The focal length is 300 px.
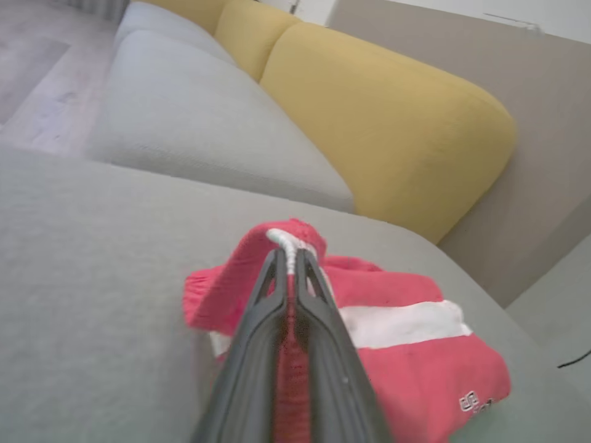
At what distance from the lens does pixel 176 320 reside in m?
0.195

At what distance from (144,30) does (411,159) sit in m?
1.152

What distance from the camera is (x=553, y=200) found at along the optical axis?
72.7cm

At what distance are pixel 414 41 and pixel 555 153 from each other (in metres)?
0.702

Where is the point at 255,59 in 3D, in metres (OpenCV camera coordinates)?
(-0.207, -0.829, 1.564)

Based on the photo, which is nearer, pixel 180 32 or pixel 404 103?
pixel 404 103

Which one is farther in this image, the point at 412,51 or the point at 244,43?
the point at 244,43

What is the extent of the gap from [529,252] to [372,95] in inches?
22.70

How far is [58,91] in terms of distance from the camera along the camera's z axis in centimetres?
121.1

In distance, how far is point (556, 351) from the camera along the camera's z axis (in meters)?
0.848

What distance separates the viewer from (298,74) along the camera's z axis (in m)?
1.210

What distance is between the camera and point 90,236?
0.719ft

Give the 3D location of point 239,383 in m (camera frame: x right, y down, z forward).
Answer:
(-0.011, 0.033, 0.059)

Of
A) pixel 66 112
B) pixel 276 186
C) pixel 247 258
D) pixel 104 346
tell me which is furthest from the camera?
pixel 66 112

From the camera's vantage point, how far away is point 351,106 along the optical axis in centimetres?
90.6

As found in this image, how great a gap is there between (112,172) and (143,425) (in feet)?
0.836

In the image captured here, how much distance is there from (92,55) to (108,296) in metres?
2.174

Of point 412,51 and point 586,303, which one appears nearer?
point 586,303

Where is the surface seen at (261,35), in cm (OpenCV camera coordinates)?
(-17.5, -95.1, 156.2)

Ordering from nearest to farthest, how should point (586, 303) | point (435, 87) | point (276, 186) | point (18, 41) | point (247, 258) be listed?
point (247, 258) → point (276, 186) → point (435, 87) → point (586, 303) → point (18, 41)

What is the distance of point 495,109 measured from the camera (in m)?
0.696

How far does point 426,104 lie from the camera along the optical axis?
2.324 feet

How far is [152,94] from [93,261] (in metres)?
0.540
